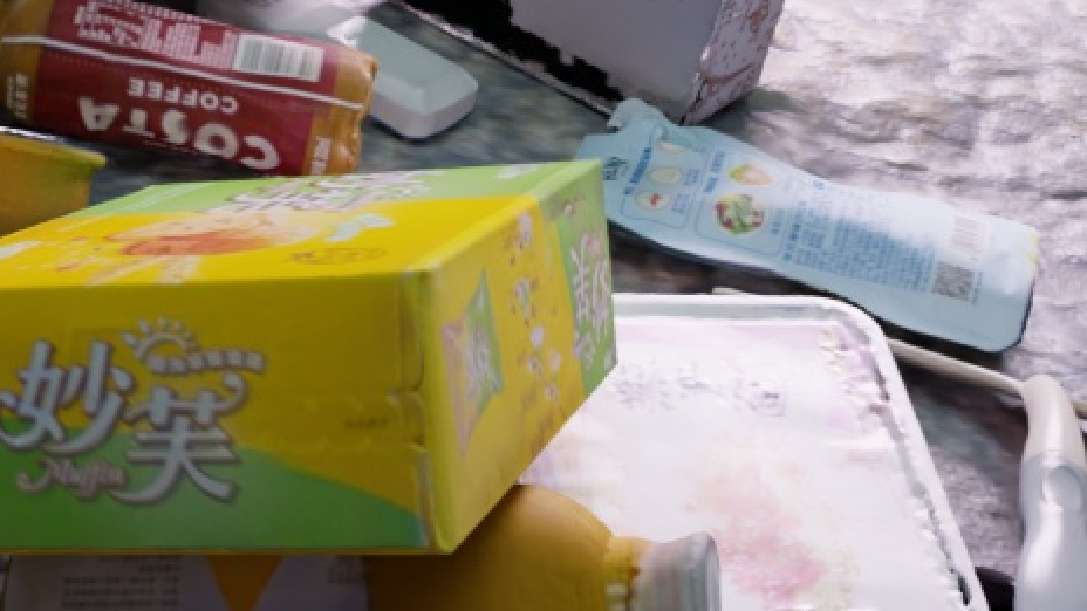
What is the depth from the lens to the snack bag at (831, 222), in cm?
88.0
